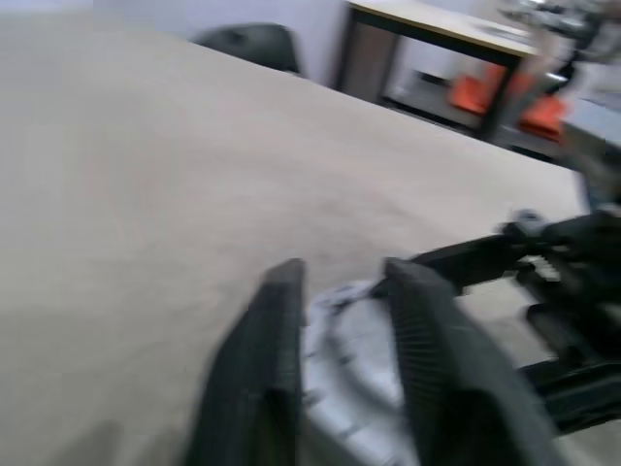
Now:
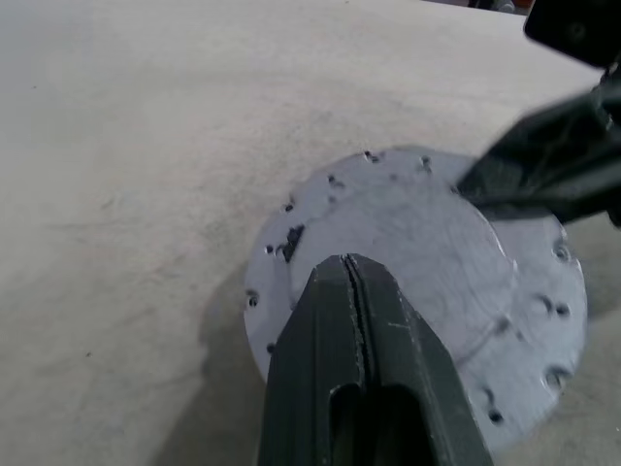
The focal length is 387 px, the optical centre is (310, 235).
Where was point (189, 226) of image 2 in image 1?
[209, 279]
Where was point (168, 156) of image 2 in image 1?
[199, 218]
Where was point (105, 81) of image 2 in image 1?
[156, 145]
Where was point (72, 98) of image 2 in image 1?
[128, 155]
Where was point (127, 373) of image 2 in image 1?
[146, 386]
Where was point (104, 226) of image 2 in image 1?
[141, 266]
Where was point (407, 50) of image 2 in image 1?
[405, 164]
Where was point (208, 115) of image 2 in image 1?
[236, 189]
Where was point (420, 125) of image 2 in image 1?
[406, 229]
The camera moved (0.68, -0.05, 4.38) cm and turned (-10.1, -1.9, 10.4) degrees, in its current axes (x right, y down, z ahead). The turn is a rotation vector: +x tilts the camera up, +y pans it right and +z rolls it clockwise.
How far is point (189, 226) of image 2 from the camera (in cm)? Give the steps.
In image 1: (209, 279)
Lens distortion: small
Corrected for the turn = (209, 279) rotated by (10.1, 1.9, -10.4) degrees = (227, 227)
Parallax in x = 227 - 189 = 38 px
Pixels from centre = 227 - 310 = -83 px
Depth = (focal length · move right - pixels from centre · move ahead) / parallax = (387 · 0.68 - (-83) · 4.38) / 38 = (263.16 - (-363.54)) / 38 = 626.7 / 38 = 16.5 cm
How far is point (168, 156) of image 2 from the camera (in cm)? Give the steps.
In image 1: (199, 218)
Lens distortion: small
Corrected for the turn = (199, 218) rotated by (10.1, 1.9, -10.4) degrees = (203, 169)
Parallax in x = 203 - 168 = 35 px
Pixels from centre = 203 - 310 = -107 px
Depth = (focal length · move right - pixels from centre · move ahead) / parallax = (387 · 0.68 - (-107) · 4.38) / 35 = (263.16 - (-468.66)) / 35 = 731.82 / 35 = 20.9 cm
